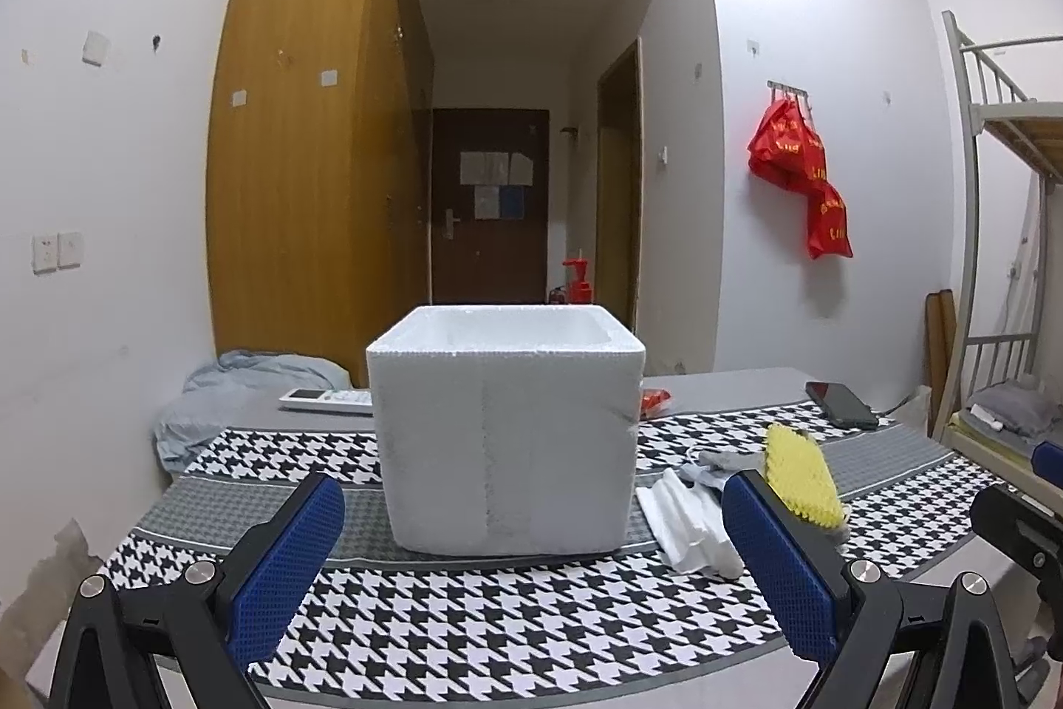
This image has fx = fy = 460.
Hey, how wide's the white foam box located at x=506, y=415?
17.1 cm
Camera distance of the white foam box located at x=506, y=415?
28.4 cm
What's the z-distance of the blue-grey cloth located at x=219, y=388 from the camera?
121.3 cm
